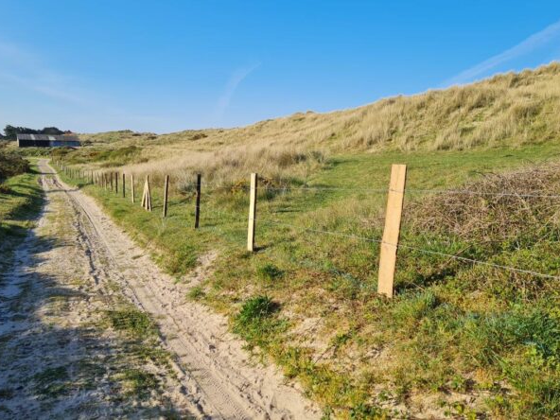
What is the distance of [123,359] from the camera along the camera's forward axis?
186 inches

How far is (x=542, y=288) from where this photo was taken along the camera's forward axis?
4230 mm

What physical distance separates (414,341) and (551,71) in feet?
111

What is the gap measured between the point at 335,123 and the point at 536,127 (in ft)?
60.5

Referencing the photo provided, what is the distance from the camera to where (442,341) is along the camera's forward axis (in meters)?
3.88

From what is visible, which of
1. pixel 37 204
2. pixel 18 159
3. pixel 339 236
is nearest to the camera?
pixel 339 236

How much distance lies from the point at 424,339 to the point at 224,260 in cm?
484

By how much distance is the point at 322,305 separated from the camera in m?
5.29

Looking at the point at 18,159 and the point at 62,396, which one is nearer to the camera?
the point at 62,396

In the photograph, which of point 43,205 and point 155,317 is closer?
point 155,317

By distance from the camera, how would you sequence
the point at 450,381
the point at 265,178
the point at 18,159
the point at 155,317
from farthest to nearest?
the point at 18,159
the point at 265,178
the point at 155,317
the point at 450,381

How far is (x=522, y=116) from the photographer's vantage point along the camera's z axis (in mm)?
17403

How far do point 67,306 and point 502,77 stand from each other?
3368 cm

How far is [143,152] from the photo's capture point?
2007 inches

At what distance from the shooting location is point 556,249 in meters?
4.89

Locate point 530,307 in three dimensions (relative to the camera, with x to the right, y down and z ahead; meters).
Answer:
(2.67, 1.04, 3.96)

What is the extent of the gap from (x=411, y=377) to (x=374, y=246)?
10.1ft

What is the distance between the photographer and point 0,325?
18.8 feet

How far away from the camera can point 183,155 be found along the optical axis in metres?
35.0

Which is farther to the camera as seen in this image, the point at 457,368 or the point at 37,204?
the point at 37,204

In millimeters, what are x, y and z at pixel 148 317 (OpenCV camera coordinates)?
(-2182, 1788, 6166)

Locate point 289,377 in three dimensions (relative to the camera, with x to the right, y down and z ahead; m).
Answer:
(0.11, 1.93, 4.25)

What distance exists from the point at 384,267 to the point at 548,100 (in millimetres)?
18572
